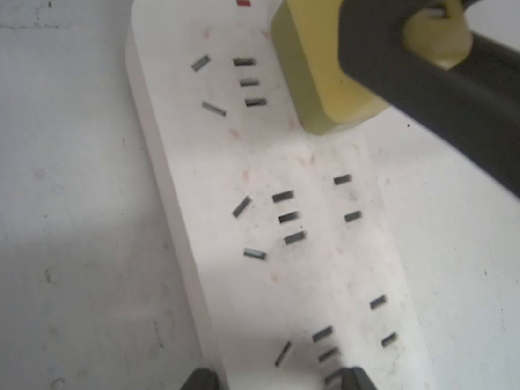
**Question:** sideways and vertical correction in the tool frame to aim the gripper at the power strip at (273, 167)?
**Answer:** Right 0.3 inches and up 1.8 inches.

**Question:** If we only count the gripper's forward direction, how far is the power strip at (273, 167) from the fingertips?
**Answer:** Approximately 1.2 inches.

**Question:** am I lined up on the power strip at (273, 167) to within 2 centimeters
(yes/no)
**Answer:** no

